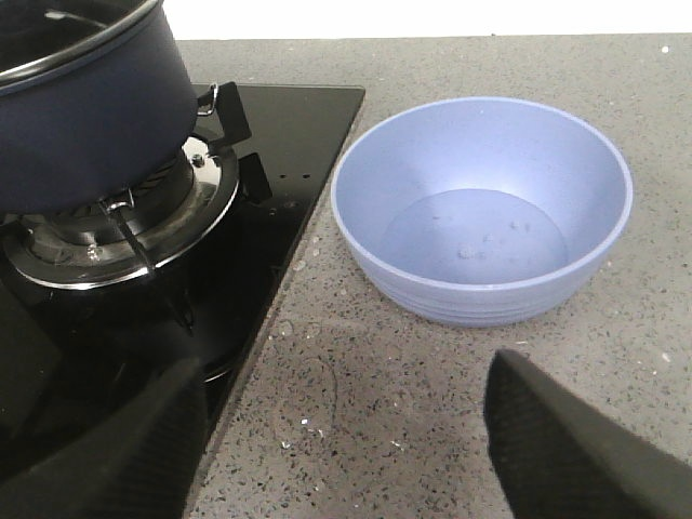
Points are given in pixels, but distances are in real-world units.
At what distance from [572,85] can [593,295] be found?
0.719 ft

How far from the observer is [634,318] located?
0.932 feet

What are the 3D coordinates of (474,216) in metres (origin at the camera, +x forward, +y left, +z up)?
(0.334, -0.078, 0.020)

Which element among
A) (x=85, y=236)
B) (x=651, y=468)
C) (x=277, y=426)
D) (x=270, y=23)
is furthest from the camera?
(x=270, y=23)

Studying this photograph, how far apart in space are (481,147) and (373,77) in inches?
8.01

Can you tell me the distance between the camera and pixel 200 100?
0.385 metres

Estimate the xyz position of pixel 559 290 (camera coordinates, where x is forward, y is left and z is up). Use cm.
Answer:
(23.3, -9.1, -1.8)

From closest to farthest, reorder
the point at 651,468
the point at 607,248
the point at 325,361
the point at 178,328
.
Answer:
the point at 651,468 → the point at 607,248 → the point at 325,361 → the point at 178,328

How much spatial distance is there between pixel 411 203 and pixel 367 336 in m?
0.094

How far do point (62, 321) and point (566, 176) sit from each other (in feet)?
1.033

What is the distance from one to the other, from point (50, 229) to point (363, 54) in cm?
32.5

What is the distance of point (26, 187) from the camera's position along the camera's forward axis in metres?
0.296

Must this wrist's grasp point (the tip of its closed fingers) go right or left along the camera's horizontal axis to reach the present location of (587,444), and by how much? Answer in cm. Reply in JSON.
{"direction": "right", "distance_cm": 3.3}

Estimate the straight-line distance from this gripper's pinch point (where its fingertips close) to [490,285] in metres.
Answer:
0.120

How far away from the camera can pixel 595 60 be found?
1.507 ft

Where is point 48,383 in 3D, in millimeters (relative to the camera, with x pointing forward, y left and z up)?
(301, 170, -76)

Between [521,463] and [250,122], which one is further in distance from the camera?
[250,122]

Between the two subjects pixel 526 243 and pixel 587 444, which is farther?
pixel 526 243

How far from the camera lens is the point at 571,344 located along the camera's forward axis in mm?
279

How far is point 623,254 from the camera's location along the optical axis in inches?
12.35

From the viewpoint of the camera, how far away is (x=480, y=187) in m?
0.338

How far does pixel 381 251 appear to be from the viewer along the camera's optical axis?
0.323 meters

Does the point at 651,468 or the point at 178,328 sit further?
the point at 178,328

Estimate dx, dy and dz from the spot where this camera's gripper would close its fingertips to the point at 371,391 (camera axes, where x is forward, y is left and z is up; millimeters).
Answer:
(159, -10, -43)

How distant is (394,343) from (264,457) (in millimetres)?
90

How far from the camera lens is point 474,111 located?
315 millimetres

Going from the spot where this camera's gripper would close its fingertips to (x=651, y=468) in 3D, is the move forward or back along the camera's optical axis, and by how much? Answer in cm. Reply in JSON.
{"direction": "back", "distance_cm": 4.7}
